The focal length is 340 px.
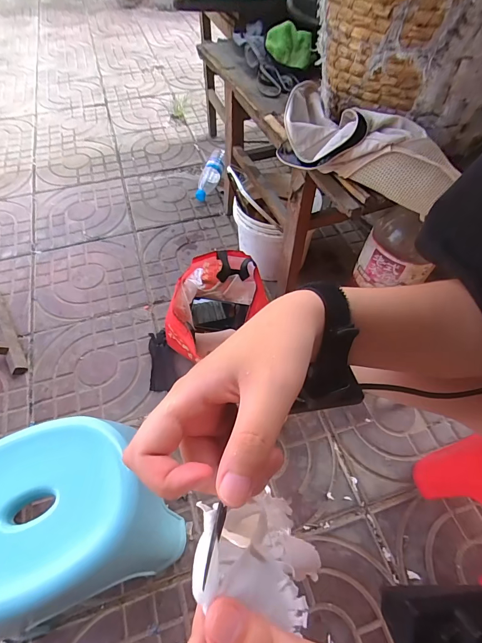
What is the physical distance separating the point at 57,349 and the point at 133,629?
0.59m

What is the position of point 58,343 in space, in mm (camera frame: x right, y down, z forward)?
(-459, 56, 859)

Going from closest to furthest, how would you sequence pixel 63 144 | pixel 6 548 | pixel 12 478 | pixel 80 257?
pixel 6 548
pixel 12 478
pixel 80 257
pixel 63 144

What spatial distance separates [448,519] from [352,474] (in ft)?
0.59

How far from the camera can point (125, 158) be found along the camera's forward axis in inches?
57.34

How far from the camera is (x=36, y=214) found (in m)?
1.18

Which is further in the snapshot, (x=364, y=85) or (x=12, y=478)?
(x=364, y=85)

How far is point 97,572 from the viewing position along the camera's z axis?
43.5 cm

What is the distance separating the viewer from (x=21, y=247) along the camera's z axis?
1064 millimetres

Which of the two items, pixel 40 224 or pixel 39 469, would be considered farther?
pixel 40 224

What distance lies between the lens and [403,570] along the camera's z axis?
0.59 m

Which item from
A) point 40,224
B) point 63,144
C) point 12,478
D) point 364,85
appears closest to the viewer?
point 12,478

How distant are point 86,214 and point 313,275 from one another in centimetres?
79.0

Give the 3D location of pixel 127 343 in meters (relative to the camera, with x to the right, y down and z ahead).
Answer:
(-0.288, 0.058, 0.869)

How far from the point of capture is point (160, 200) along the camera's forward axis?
1.27m

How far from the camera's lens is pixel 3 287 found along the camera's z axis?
0.96 m

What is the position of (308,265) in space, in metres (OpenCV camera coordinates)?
(0.201, -0.163, 1.034)

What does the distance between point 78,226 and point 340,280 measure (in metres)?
0.86

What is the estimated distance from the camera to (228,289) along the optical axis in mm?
811

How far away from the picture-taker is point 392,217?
2.393 ft

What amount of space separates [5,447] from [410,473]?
2.345ft

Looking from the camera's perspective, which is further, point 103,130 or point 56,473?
point 103,130

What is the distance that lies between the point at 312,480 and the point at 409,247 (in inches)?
19.92
